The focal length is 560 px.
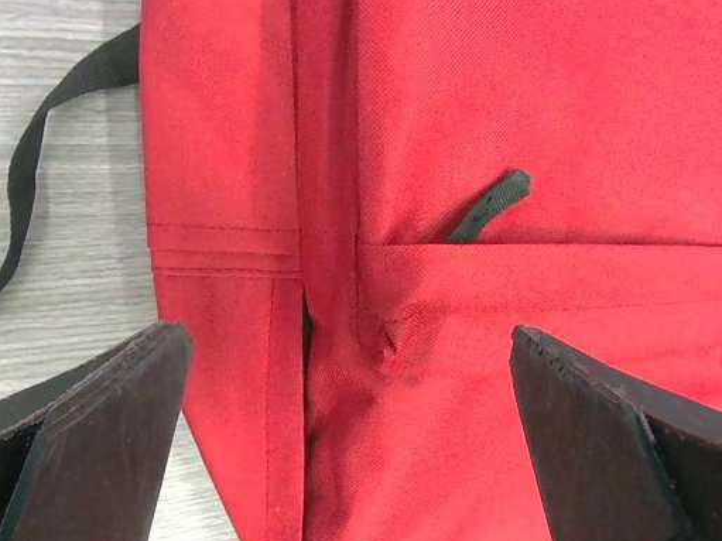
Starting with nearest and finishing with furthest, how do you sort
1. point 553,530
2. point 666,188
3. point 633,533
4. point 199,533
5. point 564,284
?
point 633,533
point 553,530
point 564,284
point 666,188
point 199,533

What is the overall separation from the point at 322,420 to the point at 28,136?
0.166 m

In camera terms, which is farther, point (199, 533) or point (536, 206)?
point (199, 533)

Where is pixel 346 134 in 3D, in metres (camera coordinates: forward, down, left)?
(0.194, -0.047, 0.005)

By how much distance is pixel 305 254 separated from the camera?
8.89 inches

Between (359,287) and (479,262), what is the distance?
4.2 cm

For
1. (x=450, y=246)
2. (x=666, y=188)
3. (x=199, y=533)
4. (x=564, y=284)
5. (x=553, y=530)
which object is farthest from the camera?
(x=199, y=533)

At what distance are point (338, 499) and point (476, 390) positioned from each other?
0.071 metres

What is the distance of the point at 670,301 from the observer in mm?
231

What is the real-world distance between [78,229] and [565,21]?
0.217 meters

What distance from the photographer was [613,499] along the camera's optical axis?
92 mm

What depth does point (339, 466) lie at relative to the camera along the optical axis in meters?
0.221

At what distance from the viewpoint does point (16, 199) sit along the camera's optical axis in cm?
22.3

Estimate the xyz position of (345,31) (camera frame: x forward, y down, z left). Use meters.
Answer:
(0.196, -0.085, 0.006)

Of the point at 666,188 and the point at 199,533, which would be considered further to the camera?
the point at 199,533

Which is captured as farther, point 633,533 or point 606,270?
point 606,270

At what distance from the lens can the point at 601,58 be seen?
207 millimetres

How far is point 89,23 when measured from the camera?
9.51 inches

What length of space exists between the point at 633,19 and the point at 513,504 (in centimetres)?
21.3

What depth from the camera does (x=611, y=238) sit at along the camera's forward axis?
0.721 ft

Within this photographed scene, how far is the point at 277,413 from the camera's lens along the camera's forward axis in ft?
0.766

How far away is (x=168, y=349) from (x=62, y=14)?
0.611ft

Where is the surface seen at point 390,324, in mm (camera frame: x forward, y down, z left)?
(184, 18, -10)
